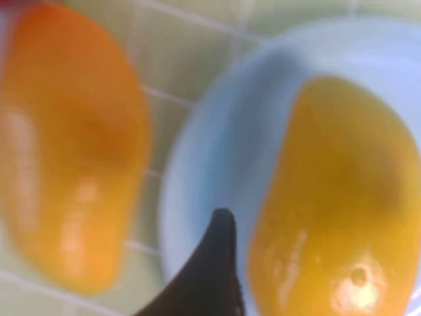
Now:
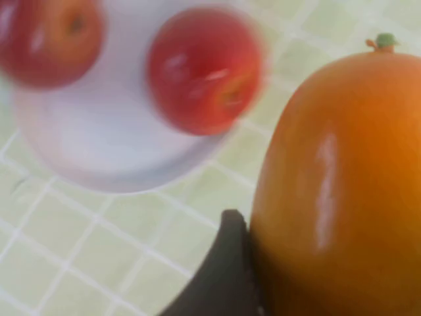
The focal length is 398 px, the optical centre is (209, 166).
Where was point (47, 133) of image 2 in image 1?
out of view
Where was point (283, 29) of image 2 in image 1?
out of view
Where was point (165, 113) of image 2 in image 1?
out of view
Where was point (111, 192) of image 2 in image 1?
out of view
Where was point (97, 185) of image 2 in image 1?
out of view
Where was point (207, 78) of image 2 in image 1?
out of view
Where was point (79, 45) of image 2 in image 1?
out of view
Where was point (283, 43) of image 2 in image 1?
out of view
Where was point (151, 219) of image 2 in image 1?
out of view
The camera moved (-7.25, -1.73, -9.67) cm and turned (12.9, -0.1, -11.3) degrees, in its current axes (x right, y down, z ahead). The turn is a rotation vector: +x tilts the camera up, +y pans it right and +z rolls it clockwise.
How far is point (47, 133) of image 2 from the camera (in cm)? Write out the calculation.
Same point in image 1: out of view, so can't triangulate
Estimated depth ≈ 32.6 cm
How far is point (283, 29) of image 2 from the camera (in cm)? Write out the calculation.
Same point in image 1: out of view, so can't triangulate
Estimated depth ≈ 33.7 cm
